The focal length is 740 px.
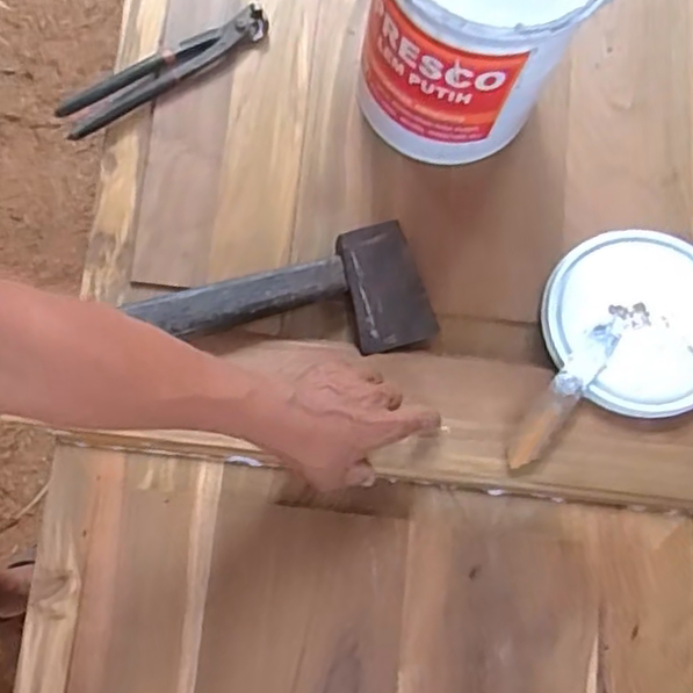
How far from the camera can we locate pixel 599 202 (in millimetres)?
759

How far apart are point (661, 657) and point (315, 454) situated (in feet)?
1.138

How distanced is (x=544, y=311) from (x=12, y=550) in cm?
99.1

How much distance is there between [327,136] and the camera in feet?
2.441

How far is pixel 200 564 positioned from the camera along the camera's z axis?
2.008 feet

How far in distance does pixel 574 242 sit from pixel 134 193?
42.7cm

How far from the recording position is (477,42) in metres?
0.574

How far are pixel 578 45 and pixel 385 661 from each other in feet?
2.044

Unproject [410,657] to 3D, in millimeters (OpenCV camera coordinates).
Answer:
(54, 264, 608)

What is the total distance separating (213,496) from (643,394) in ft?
1.286

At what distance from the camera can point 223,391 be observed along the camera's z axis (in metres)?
0.499

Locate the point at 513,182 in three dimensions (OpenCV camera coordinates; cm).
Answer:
(16.1, -15.7, 75.8)

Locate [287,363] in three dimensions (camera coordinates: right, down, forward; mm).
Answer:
(-54, 17, 662)

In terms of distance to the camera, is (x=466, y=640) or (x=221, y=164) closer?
(x=466, y=640)

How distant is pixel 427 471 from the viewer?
2.153ft

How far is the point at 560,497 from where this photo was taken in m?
0.665

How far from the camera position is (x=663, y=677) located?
0.623 meters

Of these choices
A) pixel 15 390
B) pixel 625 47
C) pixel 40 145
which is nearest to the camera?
pixel 15 390

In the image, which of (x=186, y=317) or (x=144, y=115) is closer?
(x=186, y=317)

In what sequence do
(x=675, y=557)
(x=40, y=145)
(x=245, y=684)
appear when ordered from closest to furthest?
1. (x=245, y=684)
2. (x=675, y=557)
3. (x=40, y=145)

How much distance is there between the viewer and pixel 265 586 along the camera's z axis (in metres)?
0.613

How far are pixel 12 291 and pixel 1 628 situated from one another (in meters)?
1.037

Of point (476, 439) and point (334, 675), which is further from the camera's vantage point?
point (476, 439)
